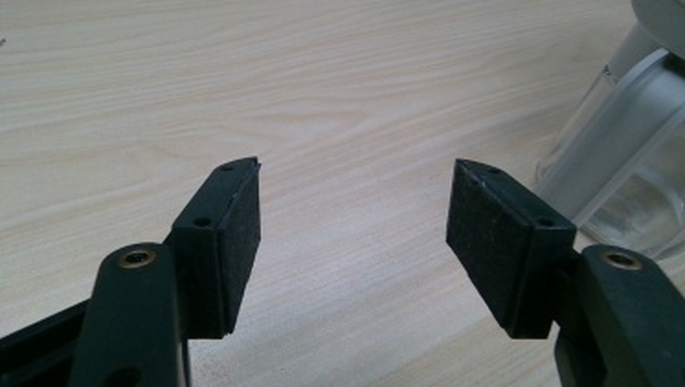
What's the depth to the jar located at (638, 164)?
14.0 centimetres

From where the camera stands, is the surface at (399, 338) or the surface at (30, 382) closer?
the surface at (30, 382)

I need the actual distance from the jar located at (638, 164) to the surface at (399, 338), not the on-screen one.
10.5 centimetres

What distance is the surface at (467, 149) from the camera at?
23.4 centimetres

How far off is the surface at (500, 142) from whoever took this picture?
24.3 centimetres

